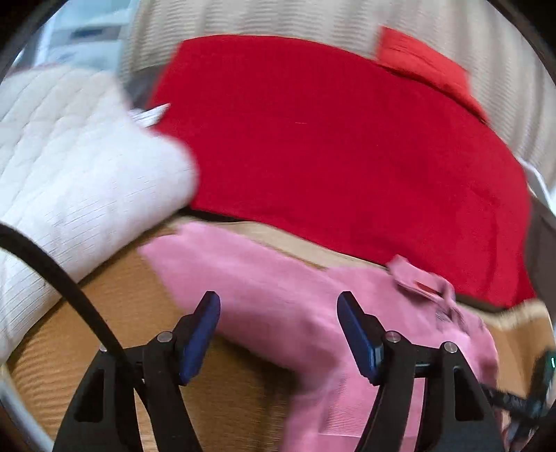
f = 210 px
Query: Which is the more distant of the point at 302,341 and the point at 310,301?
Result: The point at 310,301.
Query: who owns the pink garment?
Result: Can't tell from the photo.
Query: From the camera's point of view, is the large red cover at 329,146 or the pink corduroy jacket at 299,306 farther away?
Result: The large red cover.
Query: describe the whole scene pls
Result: A pink garment is spread loosely over a tan surface, with a large red cushion-like object behind it and a puffy white quilted item on the left. Black gripper fingers poke up from the bottom edge. Pale greyish material fills part of the background.
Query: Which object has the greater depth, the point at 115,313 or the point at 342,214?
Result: The point at 342,214.
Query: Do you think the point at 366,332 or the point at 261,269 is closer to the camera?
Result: The point at 366,332.
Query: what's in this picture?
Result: A crumpled pink garment lies on a tan surface in front of a big red cushion-like item, with black gripper fingers in the foreground.
